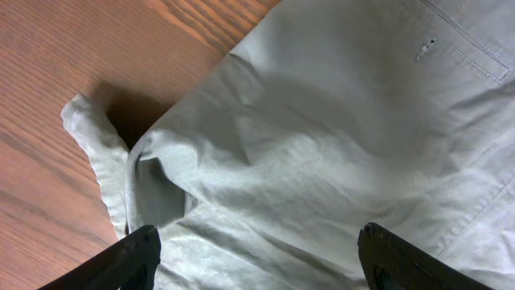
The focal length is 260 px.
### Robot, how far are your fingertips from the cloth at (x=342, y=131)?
Roughly 17.4 cm.

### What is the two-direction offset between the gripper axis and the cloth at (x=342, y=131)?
7.8 cm to the right; 2.4 cm down.

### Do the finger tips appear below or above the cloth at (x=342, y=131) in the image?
Below.

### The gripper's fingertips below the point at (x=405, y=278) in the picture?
No.

